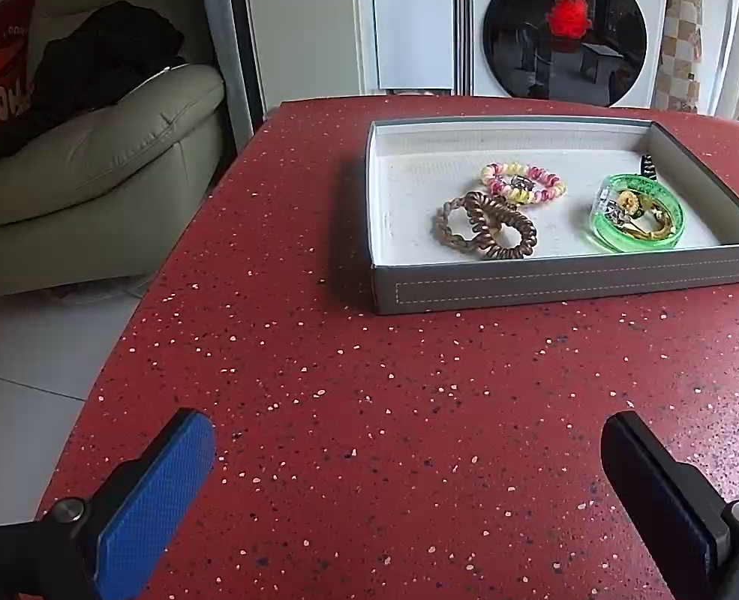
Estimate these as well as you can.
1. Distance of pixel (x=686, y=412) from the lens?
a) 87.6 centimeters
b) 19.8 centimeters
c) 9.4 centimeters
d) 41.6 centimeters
b) 19.8 centimeters
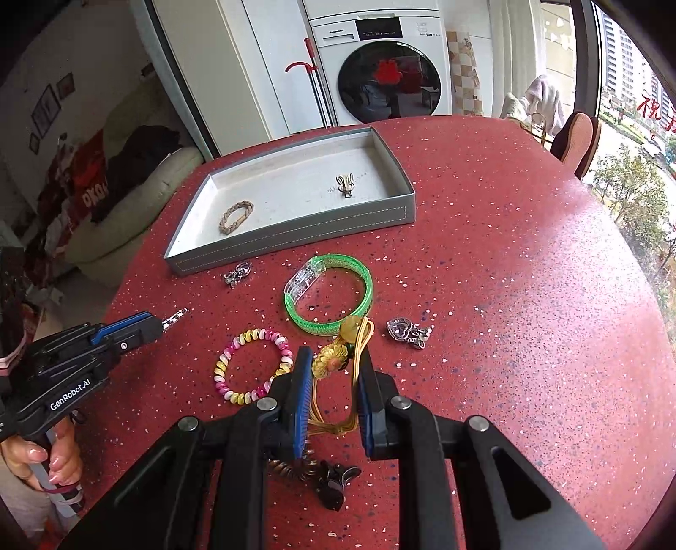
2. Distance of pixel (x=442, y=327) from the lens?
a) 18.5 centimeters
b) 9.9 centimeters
a) 18.5 centimeters
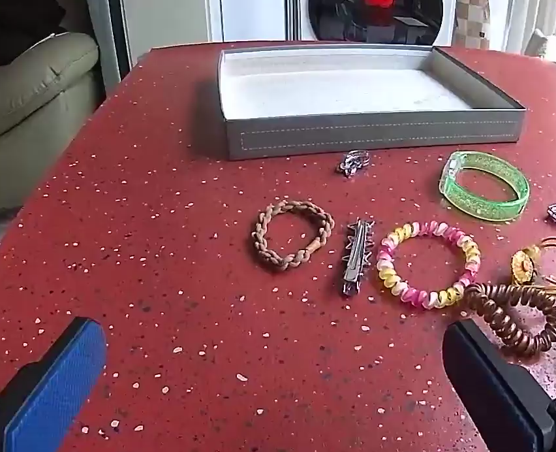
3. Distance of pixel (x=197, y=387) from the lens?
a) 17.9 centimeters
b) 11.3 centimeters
a) 17.9 centimeters
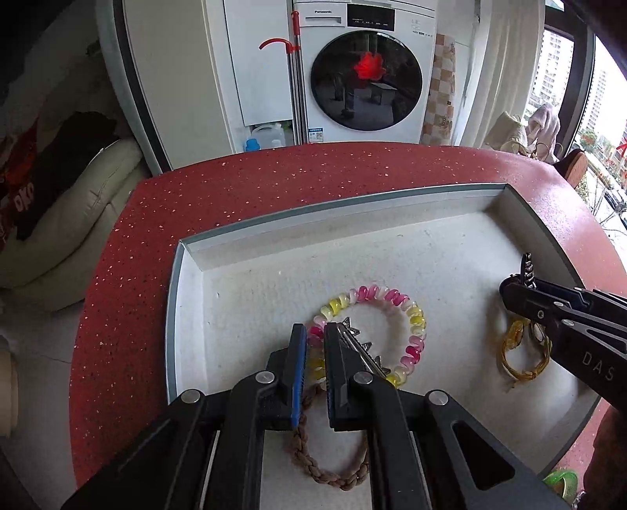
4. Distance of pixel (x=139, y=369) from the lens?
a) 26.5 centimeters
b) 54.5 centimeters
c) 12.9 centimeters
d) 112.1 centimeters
c) 12.9 centimeters
